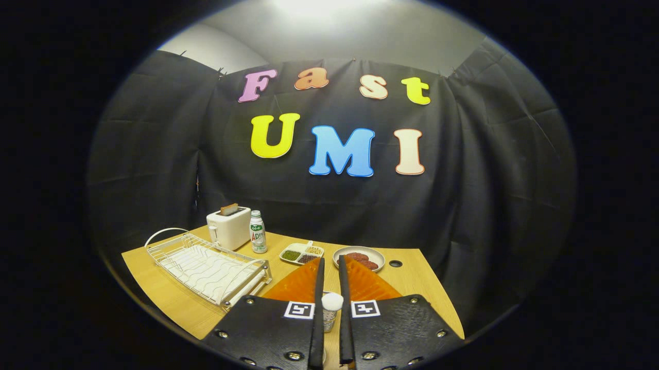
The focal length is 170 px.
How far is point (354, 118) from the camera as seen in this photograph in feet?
2.70

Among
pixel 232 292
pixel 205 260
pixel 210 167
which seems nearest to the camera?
pixel 232 292

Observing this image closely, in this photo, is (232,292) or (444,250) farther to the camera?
(444,250)

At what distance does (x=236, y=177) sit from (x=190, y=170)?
389 millimetres

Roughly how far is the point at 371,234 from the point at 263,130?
2.957 ft

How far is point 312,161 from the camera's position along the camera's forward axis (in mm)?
853

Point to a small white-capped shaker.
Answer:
(330, 310)

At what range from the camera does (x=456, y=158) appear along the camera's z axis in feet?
2.42

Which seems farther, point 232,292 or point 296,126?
point 296,126

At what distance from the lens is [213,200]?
0.89 metres

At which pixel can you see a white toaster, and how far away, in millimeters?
(229, 227), 526 millimeters

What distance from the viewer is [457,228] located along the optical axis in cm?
71.7

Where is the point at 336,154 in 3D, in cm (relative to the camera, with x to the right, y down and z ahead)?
(1.3, -22.0, 84.6)

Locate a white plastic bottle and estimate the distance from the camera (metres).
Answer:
(257,232), 0.565 metres

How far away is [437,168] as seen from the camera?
30.94 inches

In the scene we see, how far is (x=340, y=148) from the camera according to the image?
0.84m

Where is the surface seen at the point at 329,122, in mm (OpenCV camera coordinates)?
(-25, -424, 830)

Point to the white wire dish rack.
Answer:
(206, 264)

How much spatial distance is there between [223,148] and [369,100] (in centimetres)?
93.7

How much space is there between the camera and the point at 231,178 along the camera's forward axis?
2.862 ft

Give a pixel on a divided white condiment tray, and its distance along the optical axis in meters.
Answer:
[301, 253], 0.611 meters

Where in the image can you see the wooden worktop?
(412, 280)

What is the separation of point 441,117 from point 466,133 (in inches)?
7.49
